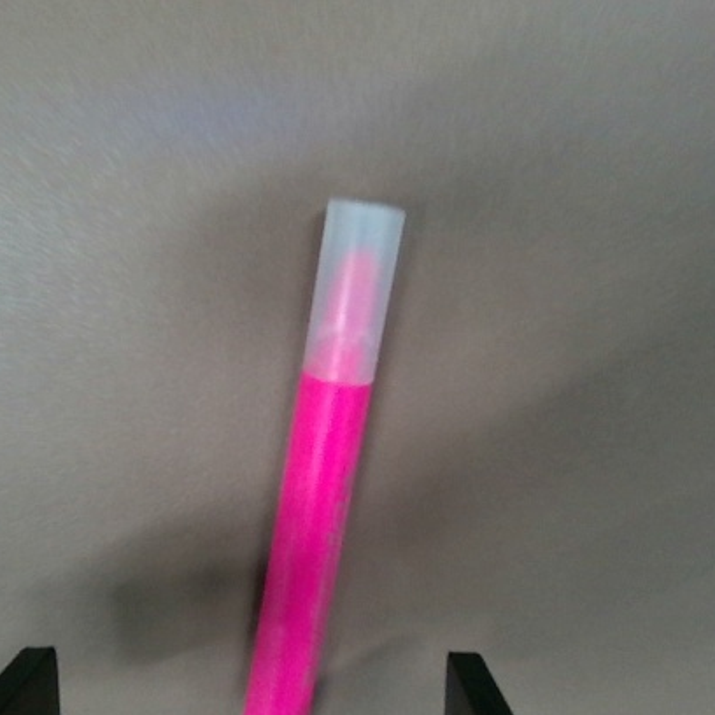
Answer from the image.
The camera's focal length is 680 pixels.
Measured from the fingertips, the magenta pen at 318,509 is 1.9in away.
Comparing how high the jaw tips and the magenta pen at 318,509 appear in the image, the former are lower.
